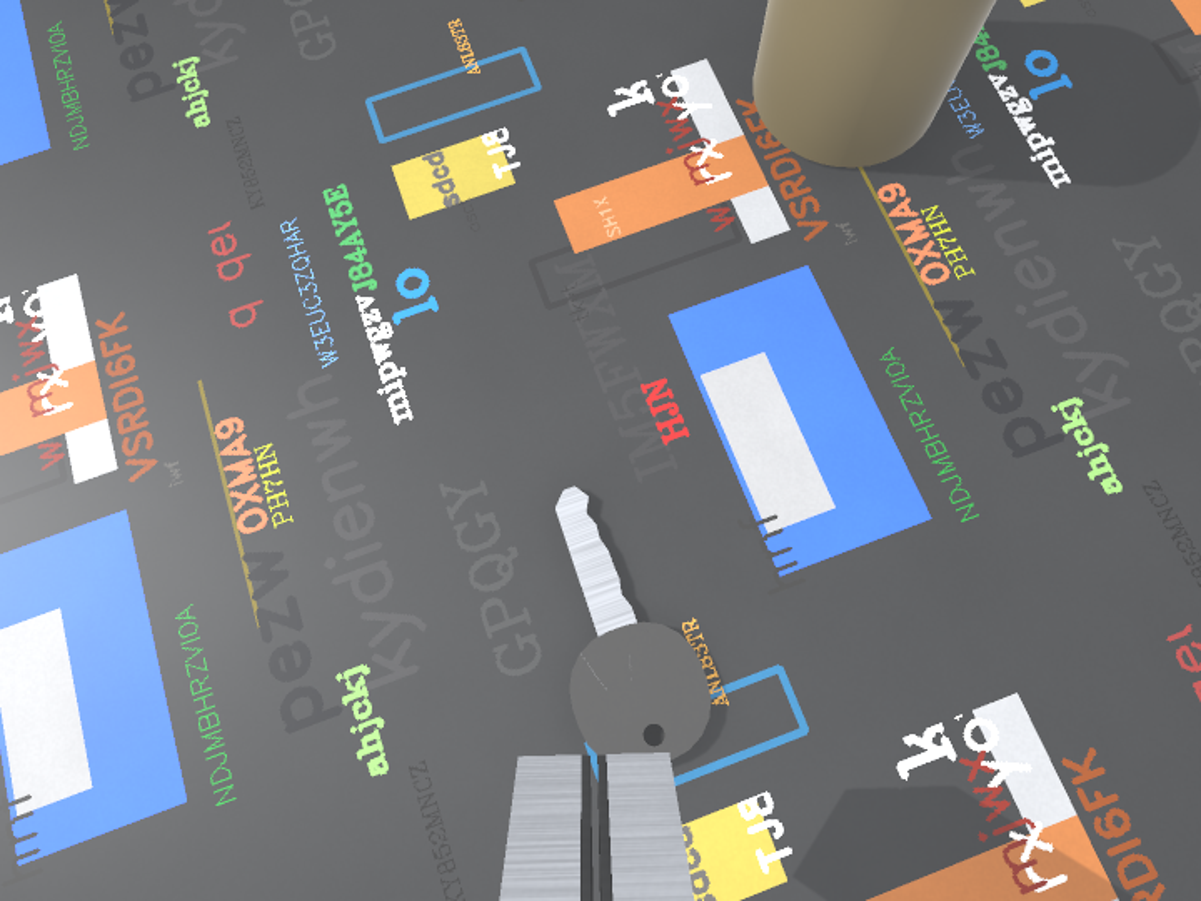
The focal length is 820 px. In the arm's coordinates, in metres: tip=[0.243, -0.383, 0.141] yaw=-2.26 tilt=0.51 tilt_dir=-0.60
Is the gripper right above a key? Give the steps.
Key: pixel (628, 658)
Where the gripper would land: (605, 777)
Offset right in the image ≈ 0.005 m
Offset up in the image ≈ 0.022 m
Image right, in the arm's axes = (cos(yaw), sin(yaw)) = (cos(-2.26), sin(-2.26)) = (-0.636, -0.772)
Image up, in the arm's axes = (-sin(yaw), cos(yaw)) = (0.772, -0.636)
Move = offset right × image right + offset up × image up = 0.005 × (-0.636, -0.772) + 0.022 × (0.772, -0.636) = (0.014, -0.018) m
New position = tip + move = (0.243, -0.383) + (0.014, -0.018) = (0.257, -0.401) m
Length of the move = √(0.014² + (-0.018)²) = 0.023 m
Lined up (within 0.02 m)? 0.023 ≥ 0.02, so no
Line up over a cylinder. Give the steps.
Cylinder: pixel (859, 72)
Where the gripper would land: (605, 777)
Offset right in the image ≈ 0.053 m
Offset up in the image ≈ 0.129 m
Image right, in the arm's axes = (cos(yaw), sin(yaw)) = (cos(-2.26), sin(-2.26)) = (-0.636, -0.772)
Image up, in the arm's axes = (-sin(yaw), cos(yaw)) = (0.772, -0.636)
Move = offset right × image right + offset up × image up = 0.053 × (-0.636, -0.772) + 0.129 × (0.772, -0.636) = (0.066, -0.123) m
New position = tip + move = (0.243, -0.383) + (0.066, -0.123) = (0.309, -0.506) m
Length of the move = √(0.066² + (-0.123)²) = 0.140 m
Lined up before moving (within 0.02 m)? 0.140 ≥ 0.02, so no
